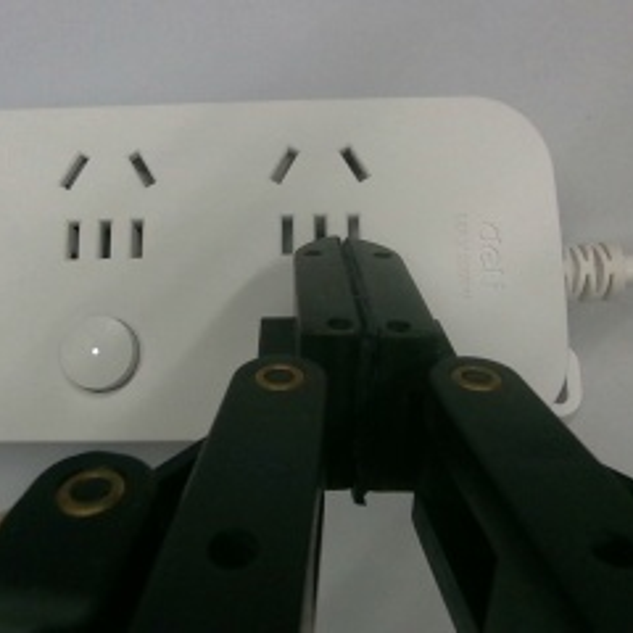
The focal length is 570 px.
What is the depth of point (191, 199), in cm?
11.4
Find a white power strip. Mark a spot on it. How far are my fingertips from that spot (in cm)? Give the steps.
Where the fingertips would meet: pixel (352, 326), depth ≈ 11.2 cm
White power strip: pixel (19, 270), depth ≈ 11.3 cm
Forward = object depth - fingertip depth = 11.3 - 11.2 = 0.1 cm
Right of the fingertips ≈ -6.6 cm
Down from the fingertips ≈ -1.1 cm
Distance = sqrt(forward^2 + right^2 + down^2) = sqrt(0.1^2 + (-6.6)^2 + (-1.1)^2) = 6.7 cm
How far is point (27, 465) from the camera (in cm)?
13.9
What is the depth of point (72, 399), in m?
0.109
